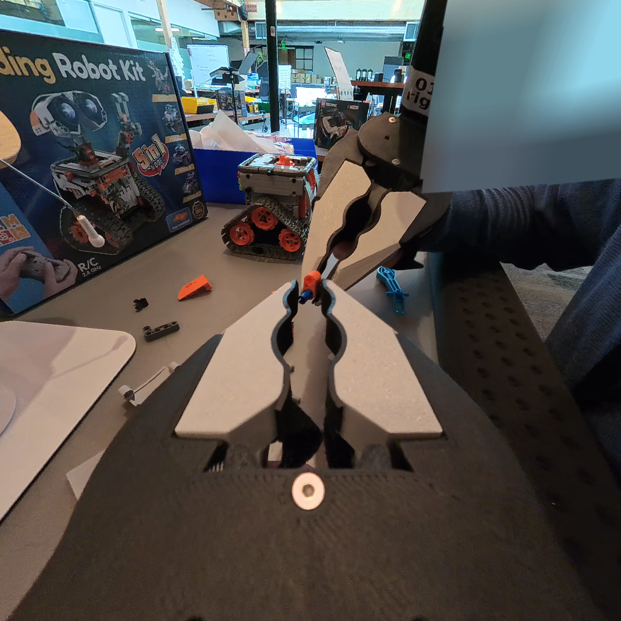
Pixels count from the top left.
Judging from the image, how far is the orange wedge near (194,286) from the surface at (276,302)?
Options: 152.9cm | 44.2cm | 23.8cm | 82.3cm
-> 23.8cm
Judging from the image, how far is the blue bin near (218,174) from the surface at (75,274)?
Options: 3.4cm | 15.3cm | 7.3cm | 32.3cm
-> 32.3cm
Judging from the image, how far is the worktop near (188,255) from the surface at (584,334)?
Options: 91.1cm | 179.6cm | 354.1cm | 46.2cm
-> 46.2cm
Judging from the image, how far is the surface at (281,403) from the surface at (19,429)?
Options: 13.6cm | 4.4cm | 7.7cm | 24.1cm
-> 24.1cm
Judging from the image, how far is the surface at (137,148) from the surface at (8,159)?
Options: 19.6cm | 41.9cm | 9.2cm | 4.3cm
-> 19.6cm
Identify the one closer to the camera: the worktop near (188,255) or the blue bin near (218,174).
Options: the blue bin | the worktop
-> the worktop
